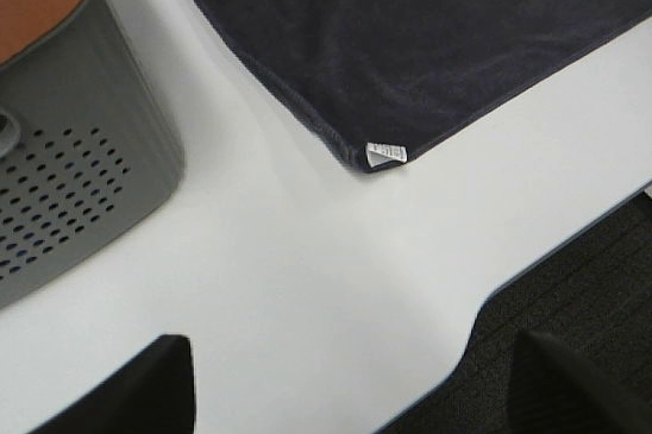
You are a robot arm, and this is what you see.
> Sideways and up-down adjustment to point the claw at the towel at (436, 44)? Reply in plain English.
7.0 centimeters right and 3.9 centimeters up should do it.
> Is 14 centimeters more than the distance from the fingertips to the grey basket at (55, 188)? True or false?
False.
